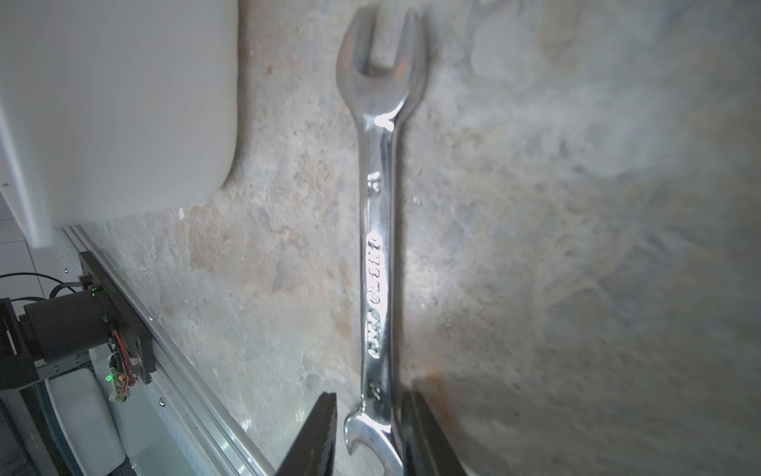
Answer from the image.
In the direction the fingers point, how far is the wrench near (381, 100) ahead of the jaws (cm)? Just the number.
Answer: 1.9
Left/right offset of the wrench near (381, 100) with respect to the end effector (cm)? Just the number. Positive means left.
Answer: -0.2
